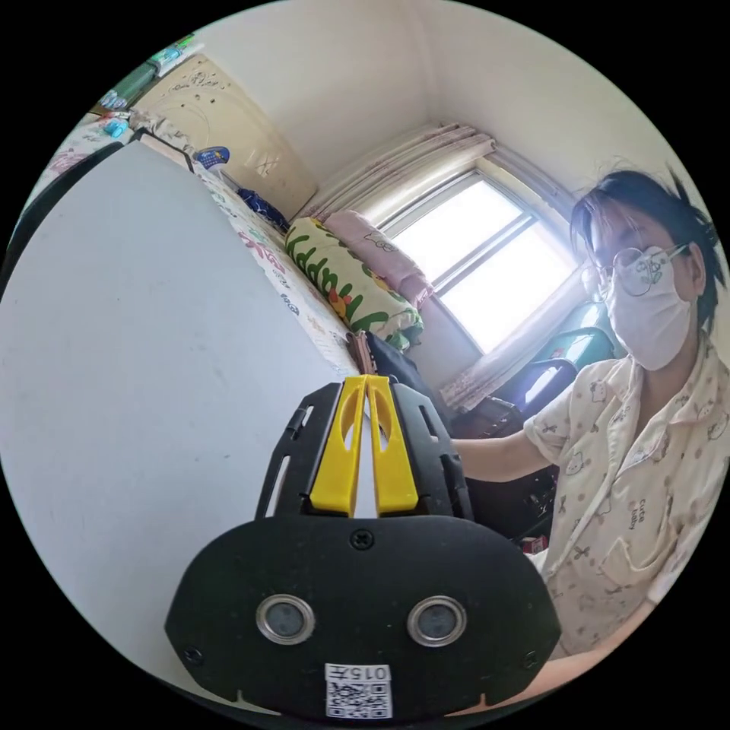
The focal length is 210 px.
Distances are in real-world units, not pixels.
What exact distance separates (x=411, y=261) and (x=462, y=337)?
3.003 feet

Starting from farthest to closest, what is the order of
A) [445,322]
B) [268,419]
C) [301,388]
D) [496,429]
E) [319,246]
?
1. [445,322]
2. [319,246]
3. [496,429]
4. [301,388]
5. [268,419]

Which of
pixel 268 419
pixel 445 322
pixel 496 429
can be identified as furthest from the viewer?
pixel 445 322

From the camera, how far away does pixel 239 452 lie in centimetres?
17.2

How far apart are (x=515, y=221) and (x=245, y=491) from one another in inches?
134.25

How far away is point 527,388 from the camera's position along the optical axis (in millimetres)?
1261

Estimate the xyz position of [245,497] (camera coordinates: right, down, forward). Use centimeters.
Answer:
(-10.4, 10.7, 14.5)

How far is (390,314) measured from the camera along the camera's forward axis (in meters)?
1.26

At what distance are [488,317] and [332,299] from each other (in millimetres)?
1700

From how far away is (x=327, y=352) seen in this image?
63.0 centimetres

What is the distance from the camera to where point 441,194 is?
2.26 meters

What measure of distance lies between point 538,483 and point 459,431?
0.67 meters

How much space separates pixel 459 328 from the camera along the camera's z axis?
1.94 metres

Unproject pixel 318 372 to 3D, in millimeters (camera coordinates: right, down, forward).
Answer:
(-107, 0, 448)

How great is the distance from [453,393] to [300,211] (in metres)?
3.02

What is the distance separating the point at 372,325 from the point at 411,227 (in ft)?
6.73

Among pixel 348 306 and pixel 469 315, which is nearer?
pixel 348 306

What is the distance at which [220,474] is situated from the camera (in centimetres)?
14.0

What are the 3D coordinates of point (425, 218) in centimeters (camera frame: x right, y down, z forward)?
(76.2, -203.5, 234.5)

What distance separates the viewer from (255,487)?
16.0 centimetres

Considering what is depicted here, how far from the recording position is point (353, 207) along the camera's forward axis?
2.08 m

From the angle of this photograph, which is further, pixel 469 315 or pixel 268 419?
pixel 469 315

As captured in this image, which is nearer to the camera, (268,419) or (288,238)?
(268,419)
